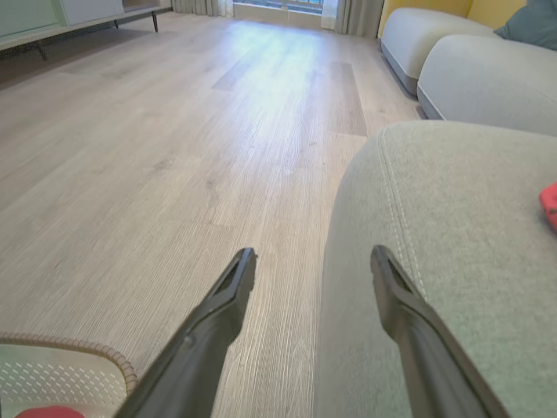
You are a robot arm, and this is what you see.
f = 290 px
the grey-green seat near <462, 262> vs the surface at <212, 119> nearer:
grey-green seat near <462, 262>
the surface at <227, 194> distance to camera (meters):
0.782
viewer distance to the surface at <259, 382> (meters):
0.434
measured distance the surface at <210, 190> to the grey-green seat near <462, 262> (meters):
0.695
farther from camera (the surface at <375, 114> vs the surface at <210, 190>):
surface at <375, 114>
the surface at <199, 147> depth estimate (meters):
0.962
